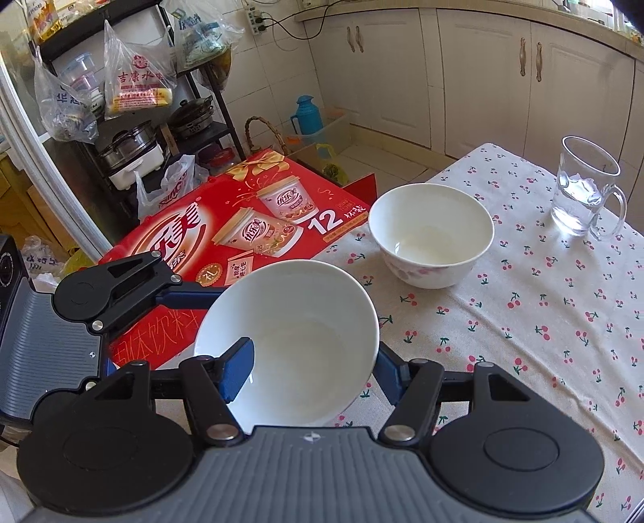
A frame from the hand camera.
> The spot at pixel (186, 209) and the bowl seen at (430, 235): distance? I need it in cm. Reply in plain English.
Roughly 41.1 centimeters.
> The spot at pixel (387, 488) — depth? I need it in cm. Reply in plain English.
4.1 centimeters from the camera.
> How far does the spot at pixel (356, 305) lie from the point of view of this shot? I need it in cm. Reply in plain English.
Somewhere near 15.2 centimeters.
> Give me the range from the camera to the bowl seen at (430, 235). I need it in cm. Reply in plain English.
About 28.9 centimeters from the camera.
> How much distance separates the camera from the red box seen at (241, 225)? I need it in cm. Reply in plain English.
43.1 centimeters, roughly.
